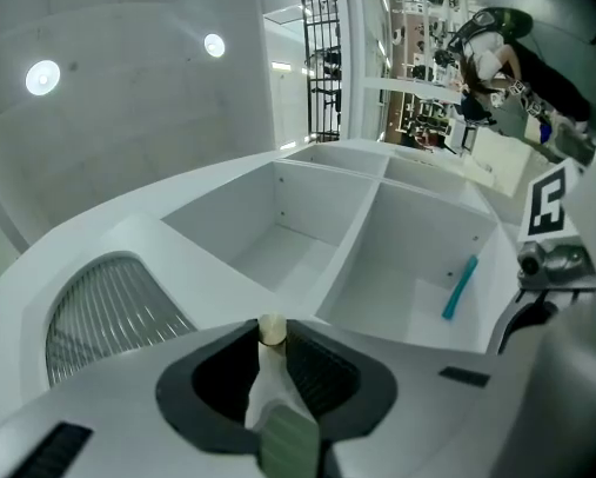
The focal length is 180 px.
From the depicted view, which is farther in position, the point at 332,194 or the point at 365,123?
the point at 365,123

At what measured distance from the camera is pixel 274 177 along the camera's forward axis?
544 mm

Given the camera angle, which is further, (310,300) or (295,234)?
(295,234)

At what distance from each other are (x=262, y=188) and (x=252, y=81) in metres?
5.120

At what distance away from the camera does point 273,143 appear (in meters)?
4.993

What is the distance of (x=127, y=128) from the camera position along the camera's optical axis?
7.026ft

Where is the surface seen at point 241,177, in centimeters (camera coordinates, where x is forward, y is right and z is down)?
(43.3, -14.5, -16.3)

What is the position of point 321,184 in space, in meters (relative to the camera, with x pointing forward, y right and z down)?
(0.482, 0.067, -0.151)

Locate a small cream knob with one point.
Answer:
(272, 330)

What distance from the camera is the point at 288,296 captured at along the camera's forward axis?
436 mm

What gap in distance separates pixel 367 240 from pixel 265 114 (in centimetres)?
532.3

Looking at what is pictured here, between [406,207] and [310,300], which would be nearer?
[310,300]

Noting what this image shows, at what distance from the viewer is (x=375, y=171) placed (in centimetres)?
63.5

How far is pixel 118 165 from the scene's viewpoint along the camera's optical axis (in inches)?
89.16

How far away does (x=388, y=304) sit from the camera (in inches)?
16.47

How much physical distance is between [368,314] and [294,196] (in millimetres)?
390

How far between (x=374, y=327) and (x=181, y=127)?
4672 mm

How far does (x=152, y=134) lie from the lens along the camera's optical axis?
2.605 metres
